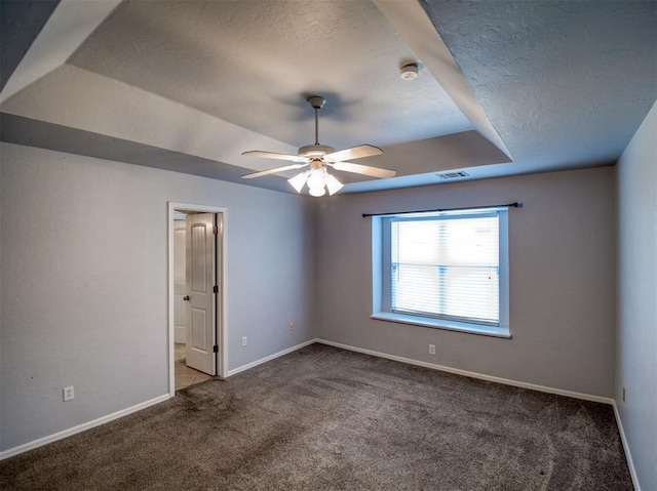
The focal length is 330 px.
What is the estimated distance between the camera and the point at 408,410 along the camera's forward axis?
3.19 metres

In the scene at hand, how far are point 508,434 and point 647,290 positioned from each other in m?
1.58

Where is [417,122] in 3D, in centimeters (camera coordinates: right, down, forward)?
(79, -110, 295)

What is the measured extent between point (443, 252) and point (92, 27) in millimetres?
4094

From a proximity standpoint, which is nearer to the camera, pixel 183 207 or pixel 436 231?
pixel 183 207

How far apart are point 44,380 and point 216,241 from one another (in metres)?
2.03

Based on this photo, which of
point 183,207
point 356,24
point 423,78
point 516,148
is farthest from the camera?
point 183,207

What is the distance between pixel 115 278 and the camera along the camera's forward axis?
10.1ft

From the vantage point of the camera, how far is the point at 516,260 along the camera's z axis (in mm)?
3736

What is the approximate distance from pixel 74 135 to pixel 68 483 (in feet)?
7.90

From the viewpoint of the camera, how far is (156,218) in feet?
11.1

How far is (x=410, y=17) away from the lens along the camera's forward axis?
1192 mm

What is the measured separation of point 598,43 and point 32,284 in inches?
147

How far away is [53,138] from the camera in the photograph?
2.45 meters

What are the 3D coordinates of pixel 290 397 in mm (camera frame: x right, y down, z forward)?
(-405, 1599, 3490)

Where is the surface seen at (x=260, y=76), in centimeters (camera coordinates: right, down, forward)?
(-45, -111, 218)

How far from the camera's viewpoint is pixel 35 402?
2.61 m

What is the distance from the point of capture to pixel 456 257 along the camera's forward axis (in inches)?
172

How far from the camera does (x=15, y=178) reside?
8.24ft

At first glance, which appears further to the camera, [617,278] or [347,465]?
[617,278]

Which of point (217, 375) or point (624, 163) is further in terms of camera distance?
point (217, 375)

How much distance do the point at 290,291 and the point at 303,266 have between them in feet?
1.56

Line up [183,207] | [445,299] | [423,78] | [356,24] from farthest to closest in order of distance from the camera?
[445,299] → [183,207] → [423,78] → [356,24]
